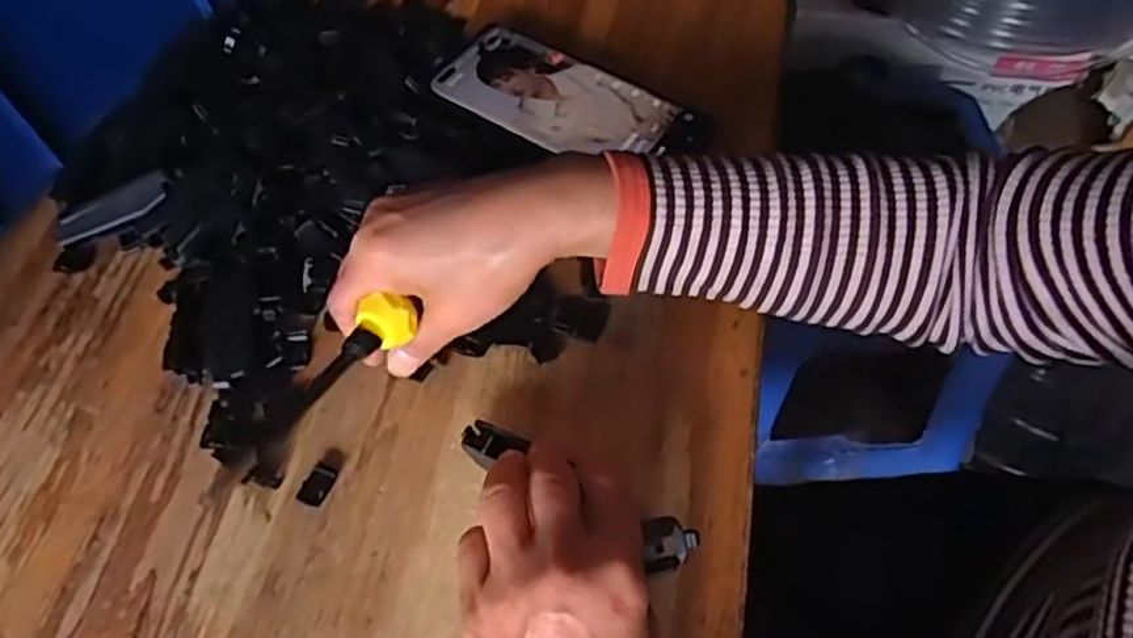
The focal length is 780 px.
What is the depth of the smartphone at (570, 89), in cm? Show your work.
Edges: (468, 46), (703, 149)
Physical size parallel to the image plane ≈ 15.3 cm
Size in the image = √((703 − 468)² + (149 − 46)²) = 257 px
Depth = focal length × physical size ÷ size in the image = 780 × 15.3 ÷ 257 = 46.4 cm
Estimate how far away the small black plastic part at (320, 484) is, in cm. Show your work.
Edges: (329, 465), (305, 504)
Physical size parallel to the image plane ≈ 2.1 cm
Size in the image = √((329 − 305)² + (504 − 465)²) = 46 px
Depth = focal length × physical size ÷ size in the image = 780 × 2.1 ÷ 46 = 35.6 cm
